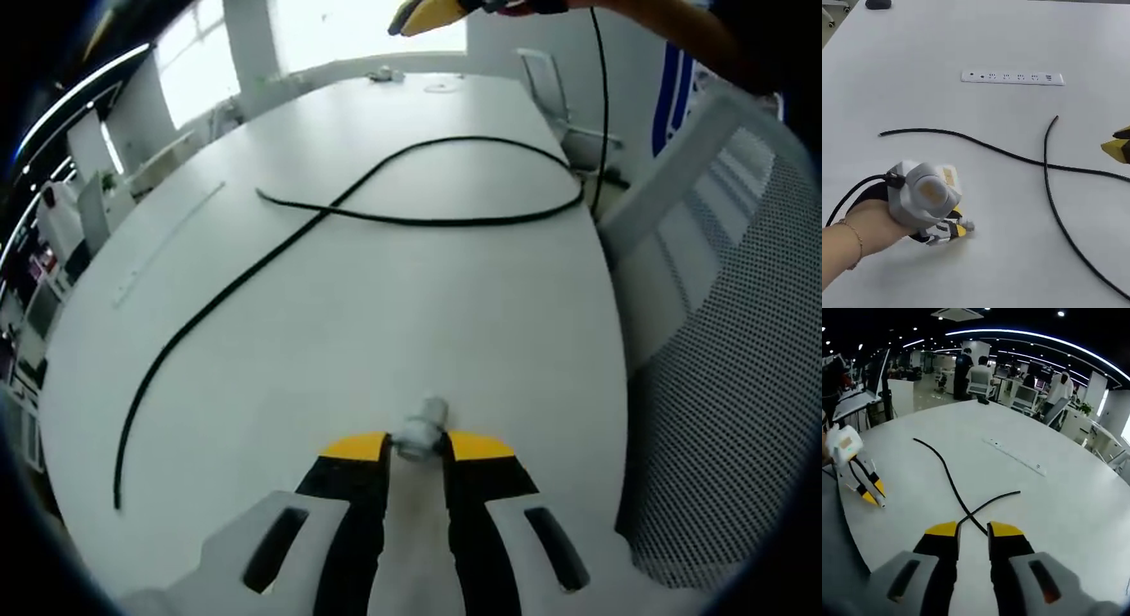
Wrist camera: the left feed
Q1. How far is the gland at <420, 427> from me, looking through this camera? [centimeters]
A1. 11.0 centimeters

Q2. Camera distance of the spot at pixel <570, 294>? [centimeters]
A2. 17.6 centimeters

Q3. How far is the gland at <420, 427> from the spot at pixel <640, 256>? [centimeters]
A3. 22.9 centimeters

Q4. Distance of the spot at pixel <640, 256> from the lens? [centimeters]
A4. 17.6 centimeters

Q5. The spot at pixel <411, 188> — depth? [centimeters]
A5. 26.7 centimeters

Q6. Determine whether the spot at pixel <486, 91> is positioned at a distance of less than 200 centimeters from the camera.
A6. yes

